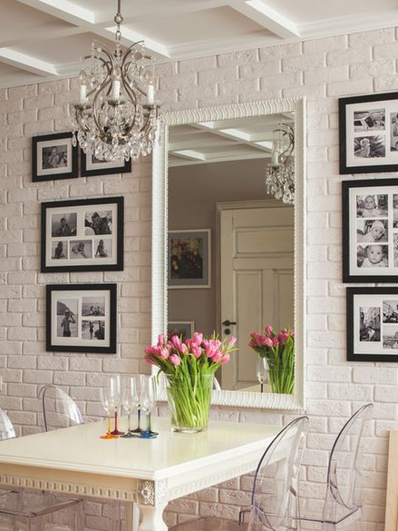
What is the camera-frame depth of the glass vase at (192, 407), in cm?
385.9
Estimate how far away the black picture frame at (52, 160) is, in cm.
489.1
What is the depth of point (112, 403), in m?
3.682
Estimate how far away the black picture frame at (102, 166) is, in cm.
474.2
